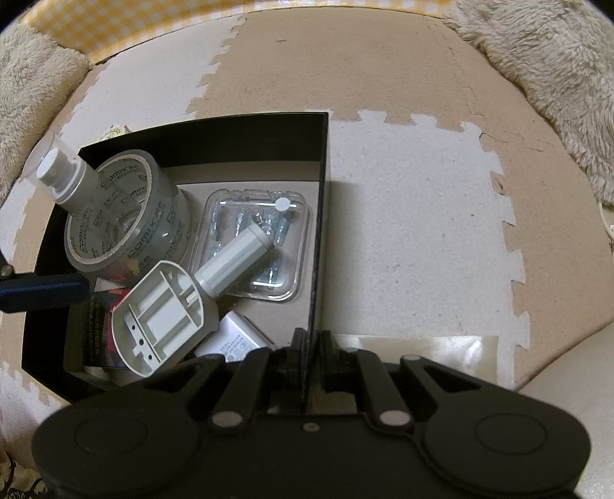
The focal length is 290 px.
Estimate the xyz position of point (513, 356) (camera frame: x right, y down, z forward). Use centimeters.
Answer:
(13.4, 6.1, 15.1)

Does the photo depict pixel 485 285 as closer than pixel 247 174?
Yes

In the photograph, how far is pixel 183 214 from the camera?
6.96 inches

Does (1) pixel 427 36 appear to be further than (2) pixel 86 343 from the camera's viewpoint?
Yes

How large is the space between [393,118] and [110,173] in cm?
23.0

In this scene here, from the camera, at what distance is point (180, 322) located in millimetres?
137

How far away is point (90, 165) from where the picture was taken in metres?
0.166

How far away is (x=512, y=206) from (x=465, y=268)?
7.4 cm

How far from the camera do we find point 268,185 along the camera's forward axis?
196 millimetres

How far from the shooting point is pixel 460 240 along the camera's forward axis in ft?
0.584

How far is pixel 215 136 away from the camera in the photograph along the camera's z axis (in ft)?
0.496

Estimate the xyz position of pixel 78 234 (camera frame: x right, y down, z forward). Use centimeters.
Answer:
(-16.6, -2.2, 15.0)

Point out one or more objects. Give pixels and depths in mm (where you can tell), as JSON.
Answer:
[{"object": "foam mat", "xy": [403, 215], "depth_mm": 186}, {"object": "white charger", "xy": [234, 342], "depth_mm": 145}, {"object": "clear spray bottle", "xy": [61, 173]}]

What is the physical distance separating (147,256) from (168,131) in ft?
0.257

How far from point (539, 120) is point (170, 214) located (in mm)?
364

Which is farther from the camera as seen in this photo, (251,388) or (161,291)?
(161,291)

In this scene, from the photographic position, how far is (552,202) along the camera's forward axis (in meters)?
0.182

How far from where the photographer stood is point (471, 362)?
5.82 inches
